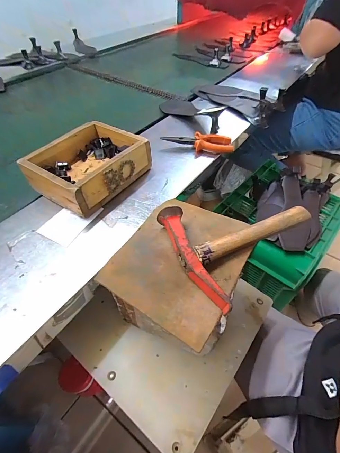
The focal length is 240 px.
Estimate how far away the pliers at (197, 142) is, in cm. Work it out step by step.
Opposite edges: (160, 139), (232, 144)
Physical size parallel to the image plane ≈ 16.0 cm
Size in pixels = sqrt((232 - 160)^2 + (144 - 139)^2) = 72 px
Depth = focal length * physical size / size in pixels = 240 * 16.0 / 72 = 53.3 cm
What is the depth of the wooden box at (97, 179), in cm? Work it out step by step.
Opposite edges: (41, 195), (145, 138)
Physical size parallel to the image plane ≈ 22.2 cm
Size in pixels = sqrt((145 - 41)^2 + (195 - 138)^2) = 119 px
Depth = focal length * physical size / size in pixels = 240 * 22.2 / 119 = 44.8 cm
